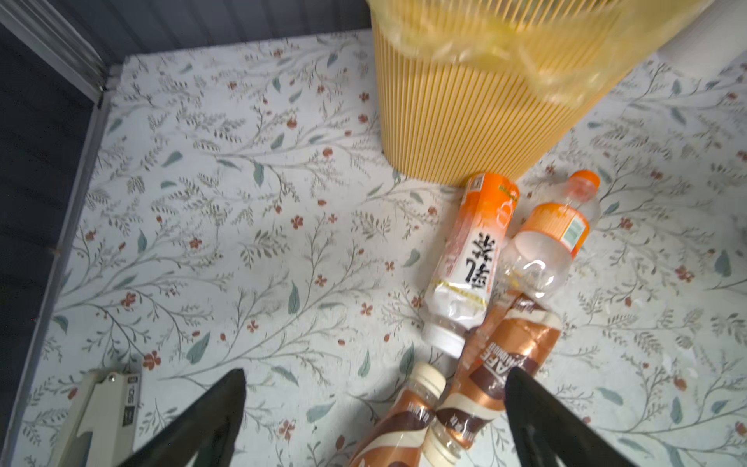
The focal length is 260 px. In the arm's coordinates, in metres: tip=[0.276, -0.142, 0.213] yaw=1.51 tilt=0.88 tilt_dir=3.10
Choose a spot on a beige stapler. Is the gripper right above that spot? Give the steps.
Beige stapler: pixel (97, 433)
Where the gripper would land: (375, 366)
Error right in the picture ≈ -0.254 m
Error up in the picture ≈ -0.050 m
Picture right, in the arm's axes = (cos(yaw), sin(yaw)) = (cos(1.51), sin(1.51)) = (0.061, 0.998)
Picture up, in the arm's axes = (-sin(yaw), cos(yaw)) = (-0.998, 0.061)
Move = error right · picture right + error up · picture up = -0.254 · (0.061, 0.998) + (-0.050) · (-0.998, 0.061) = (0.034, -0.257) m
Goal = tip + move = (0.276, -0.142) + (0.034, -0.257) = (0.310, -0.399) m
Distance to move = √(0.034² + (-0.257)²) = 0.259 m
Lined up (within 0.02 m)? 0.259 ≥ 0.02, so no
